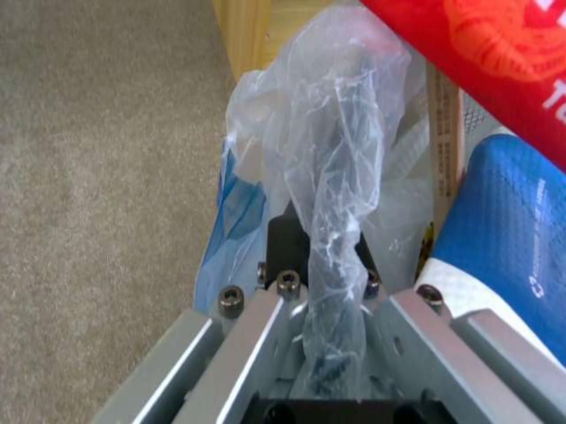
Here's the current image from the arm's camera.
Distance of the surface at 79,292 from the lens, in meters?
0.336m.
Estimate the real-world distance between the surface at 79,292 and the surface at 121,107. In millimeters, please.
224mm.
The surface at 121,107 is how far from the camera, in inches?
17.4in.
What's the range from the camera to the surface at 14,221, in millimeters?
347mm.
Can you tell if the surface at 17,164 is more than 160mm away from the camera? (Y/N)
Y.
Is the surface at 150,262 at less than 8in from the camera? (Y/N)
N.
